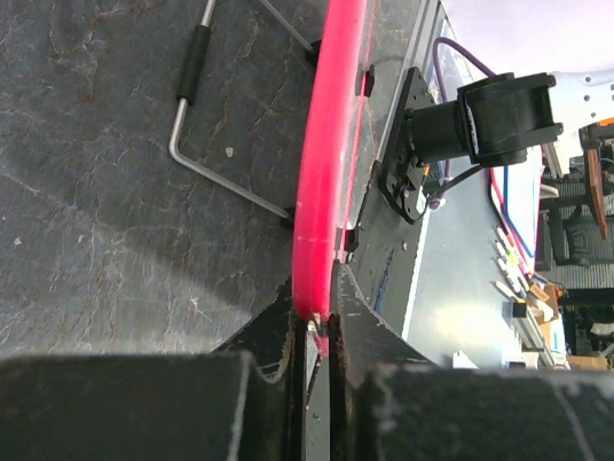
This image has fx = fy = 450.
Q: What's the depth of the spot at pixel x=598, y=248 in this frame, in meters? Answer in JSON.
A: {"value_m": 3.783}
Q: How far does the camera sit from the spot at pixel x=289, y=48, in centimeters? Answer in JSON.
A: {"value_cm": 35.6}
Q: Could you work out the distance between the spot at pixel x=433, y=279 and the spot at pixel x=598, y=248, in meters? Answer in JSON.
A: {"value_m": 4.028}
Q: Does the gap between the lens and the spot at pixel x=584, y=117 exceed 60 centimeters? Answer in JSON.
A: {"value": false}
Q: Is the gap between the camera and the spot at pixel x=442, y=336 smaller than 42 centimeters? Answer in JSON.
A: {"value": false}
